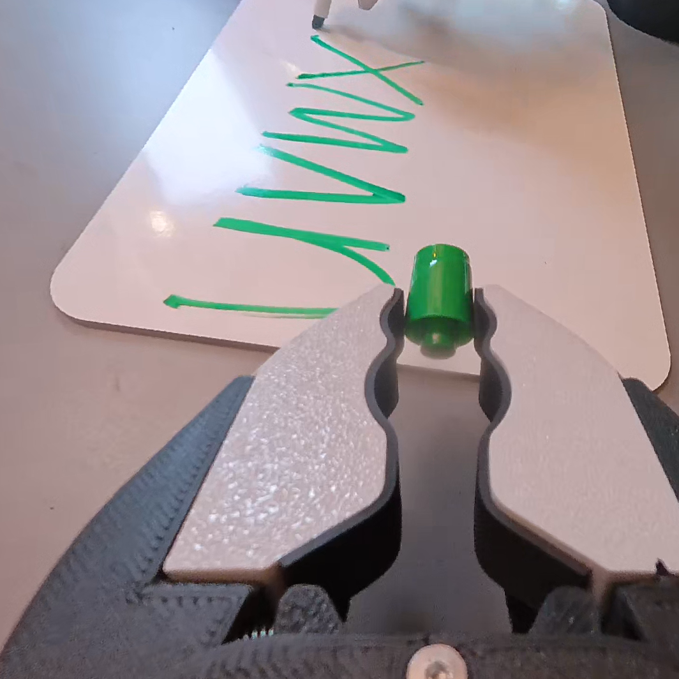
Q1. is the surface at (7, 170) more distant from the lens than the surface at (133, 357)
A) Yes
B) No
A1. A

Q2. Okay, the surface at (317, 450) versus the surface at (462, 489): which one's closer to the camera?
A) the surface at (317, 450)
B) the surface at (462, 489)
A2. A

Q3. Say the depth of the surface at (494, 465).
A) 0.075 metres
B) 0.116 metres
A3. A

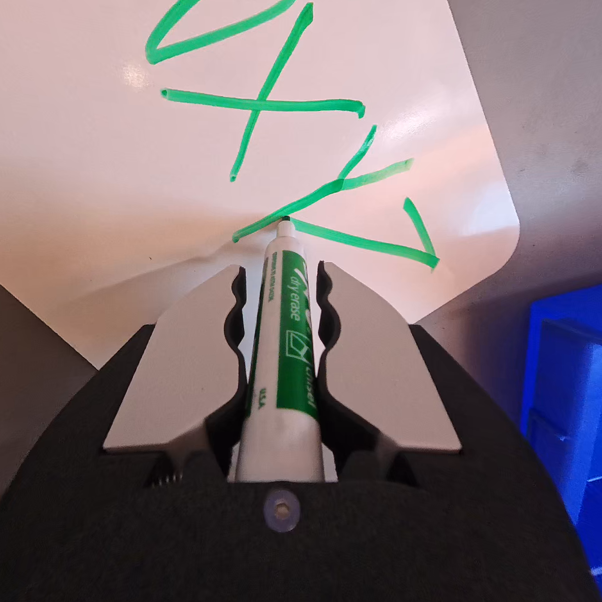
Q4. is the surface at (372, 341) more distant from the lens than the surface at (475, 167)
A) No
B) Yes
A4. A

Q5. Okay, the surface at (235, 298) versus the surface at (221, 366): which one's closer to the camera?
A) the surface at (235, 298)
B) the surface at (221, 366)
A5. B

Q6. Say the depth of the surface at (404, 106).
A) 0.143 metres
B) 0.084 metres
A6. A

